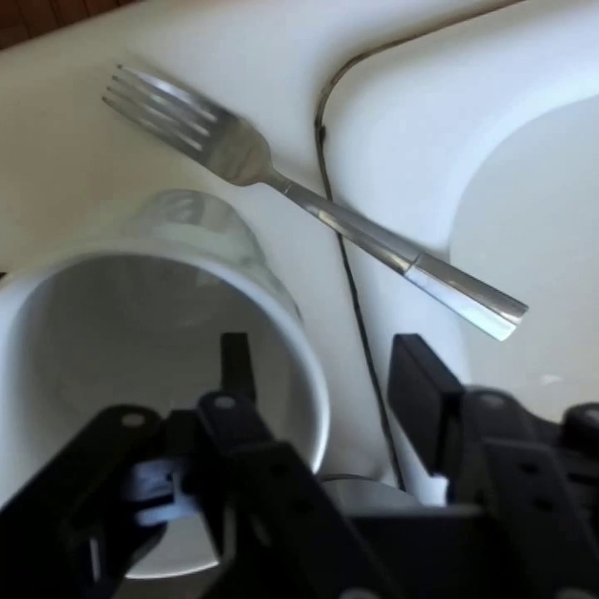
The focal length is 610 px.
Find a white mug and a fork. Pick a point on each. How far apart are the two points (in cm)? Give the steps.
White mug: pixel (93, 331), depth: about 25.6 cm
Fork: pixel (182, 117), depth: about 26.2 cm
Gap in the image plane: about 9.9 cm
Depth gap = 26.2 - 25.6 = 0.6 cm
Distance = sqrt(gap in the image plane^2 + depth gap^2) = sqrt(9.9^2 + 0.6^2) = 9.9 cm
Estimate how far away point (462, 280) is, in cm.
26.2
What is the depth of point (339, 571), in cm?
7.3
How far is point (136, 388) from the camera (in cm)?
24.9
